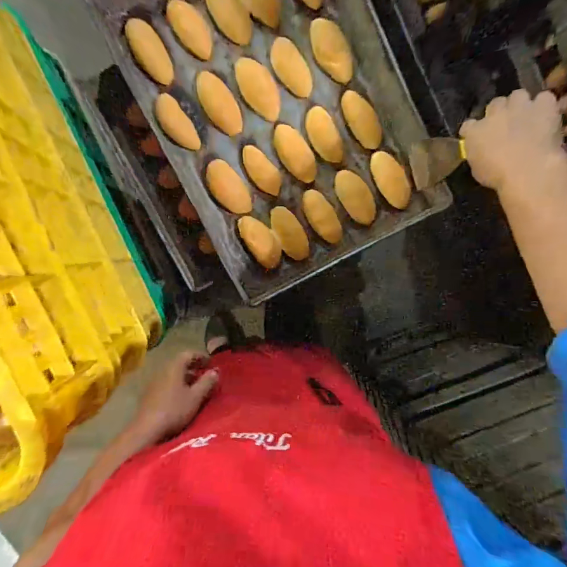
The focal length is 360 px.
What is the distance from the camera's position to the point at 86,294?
0.411 m

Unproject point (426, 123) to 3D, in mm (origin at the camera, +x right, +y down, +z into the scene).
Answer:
(218, -245, 567)

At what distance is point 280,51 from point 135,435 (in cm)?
57.7

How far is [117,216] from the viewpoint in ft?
2.124

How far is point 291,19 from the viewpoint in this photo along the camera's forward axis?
22.73 inches

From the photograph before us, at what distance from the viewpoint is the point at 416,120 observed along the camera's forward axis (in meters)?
0.574

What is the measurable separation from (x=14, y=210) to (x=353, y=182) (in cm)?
46.7

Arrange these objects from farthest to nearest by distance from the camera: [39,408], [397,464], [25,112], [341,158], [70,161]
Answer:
[341,158] > [70,161] > [25,112] > [39,408] > [397,464]

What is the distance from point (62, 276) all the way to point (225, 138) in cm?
33.5

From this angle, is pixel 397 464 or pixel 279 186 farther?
pixel 279 186

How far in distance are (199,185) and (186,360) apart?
0.923 feet

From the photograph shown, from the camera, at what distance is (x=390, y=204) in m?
0.606

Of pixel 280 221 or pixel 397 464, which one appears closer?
pixel 397 464

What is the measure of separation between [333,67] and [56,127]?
426 millimetres

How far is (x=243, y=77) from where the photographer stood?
1.850 ft

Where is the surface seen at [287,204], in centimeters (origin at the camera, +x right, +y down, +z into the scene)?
(0.6, -13.0, 59.7)

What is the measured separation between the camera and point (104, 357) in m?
0.382

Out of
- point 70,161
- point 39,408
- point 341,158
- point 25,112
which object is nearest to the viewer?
point 39,408

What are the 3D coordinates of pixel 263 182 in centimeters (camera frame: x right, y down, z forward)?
(-3.3, -16.3, 58.8)

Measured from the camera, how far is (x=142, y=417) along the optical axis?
401 millimetres

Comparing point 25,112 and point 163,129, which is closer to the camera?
point 25,112

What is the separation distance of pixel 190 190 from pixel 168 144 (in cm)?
7.4

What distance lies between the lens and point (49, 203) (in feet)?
1.374
